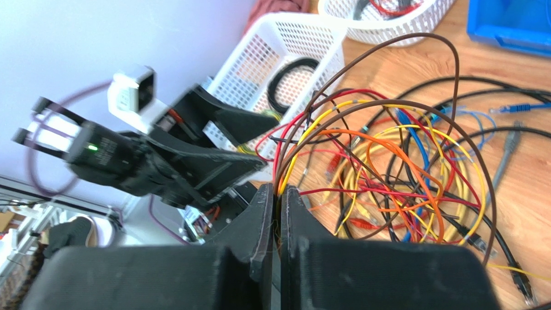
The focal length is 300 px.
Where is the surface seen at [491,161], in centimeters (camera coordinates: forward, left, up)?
(38.8, -28.8, -0.9)

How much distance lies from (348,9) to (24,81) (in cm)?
70.7

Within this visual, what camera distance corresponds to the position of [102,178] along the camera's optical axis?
355 millimetres

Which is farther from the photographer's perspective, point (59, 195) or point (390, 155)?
point (59, 195)

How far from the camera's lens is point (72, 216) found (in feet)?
3.390

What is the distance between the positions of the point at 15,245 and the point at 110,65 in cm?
92.1

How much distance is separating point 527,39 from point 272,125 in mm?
351

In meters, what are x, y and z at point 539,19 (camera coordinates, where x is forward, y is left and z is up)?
(0.416, -0.376, 0.193)

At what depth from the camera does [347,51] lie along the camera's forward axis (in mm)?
619

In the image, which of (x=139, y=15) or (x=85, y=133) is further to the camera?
(x=139, y=15)

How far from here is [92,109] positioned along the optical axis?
2.333 ft

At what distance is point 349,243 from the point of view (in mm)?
34

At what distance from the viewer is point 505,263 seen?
1.111 ft

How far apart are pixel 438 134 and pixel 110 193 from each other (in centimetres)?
81.4

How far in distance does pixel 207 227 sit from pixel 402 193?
405 mm

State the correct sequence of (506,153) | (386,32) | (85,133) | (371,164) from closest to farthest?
(85,133)
(506,153)
(371,164)
(386,32)

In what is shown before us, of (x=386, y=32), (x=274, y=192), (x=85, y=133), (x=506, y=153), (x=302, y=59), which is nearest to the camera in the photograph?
(x=274, y=192)

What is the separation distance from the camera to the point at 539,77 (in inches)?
15.61

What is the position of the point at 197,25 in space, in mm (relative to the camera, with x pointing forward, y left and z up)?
(776, 204, 340)

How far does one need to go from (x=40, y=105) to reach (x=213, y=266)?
0.633m

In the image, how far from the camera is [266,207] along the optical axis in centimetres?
10.5

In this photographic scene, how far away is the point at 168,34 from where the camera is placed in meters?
0.741

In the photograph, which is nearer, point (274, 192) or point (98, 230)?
point (274, 192)
